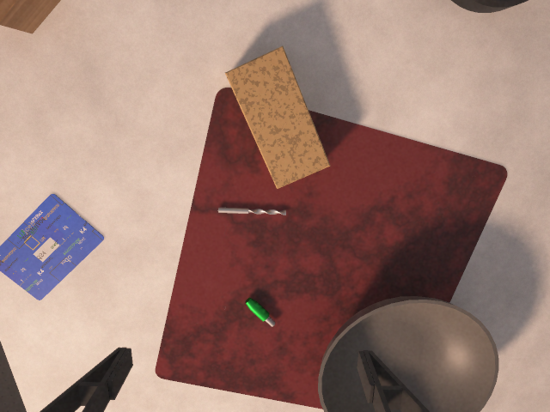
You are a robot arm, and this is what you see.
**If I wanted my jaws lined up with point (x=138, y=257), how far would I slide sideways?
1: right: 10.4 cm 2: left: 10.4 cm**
2

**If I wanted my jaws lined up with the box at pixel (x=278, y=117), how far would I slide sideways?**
right: 1.4 cm

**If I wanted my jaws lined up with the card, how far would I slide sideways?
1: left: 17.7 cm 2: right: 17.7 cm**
1

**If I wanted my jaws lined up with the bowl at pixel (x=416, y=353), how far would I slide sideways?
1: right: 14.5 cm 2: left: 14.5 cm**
1

